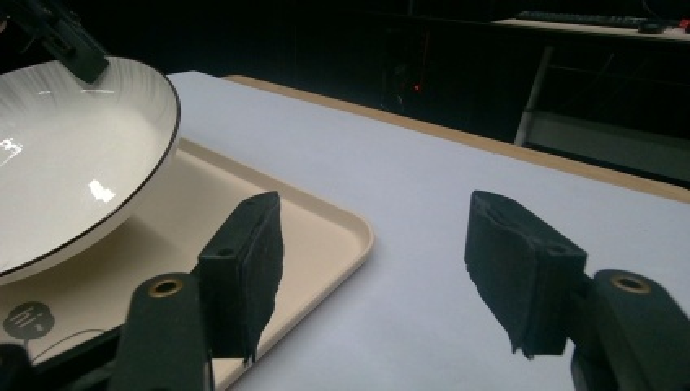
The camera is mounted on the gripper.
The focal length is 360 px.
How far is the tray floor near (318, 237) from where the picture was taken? 0.258m
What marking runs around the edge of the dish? A thin dark line along the rim
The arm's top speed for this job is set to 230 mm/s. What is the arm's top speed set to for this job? 230 mm/s
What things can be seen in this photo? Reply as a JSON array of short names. ["dish", "tray", "table", "gripper fingers", "second gripper", "keyboard"]
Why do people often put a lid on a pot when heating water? A lid keeps heat in, so the water boils sooner.
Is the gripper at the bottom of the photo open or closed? The gripper is open, with a wide gap between its two fingers.
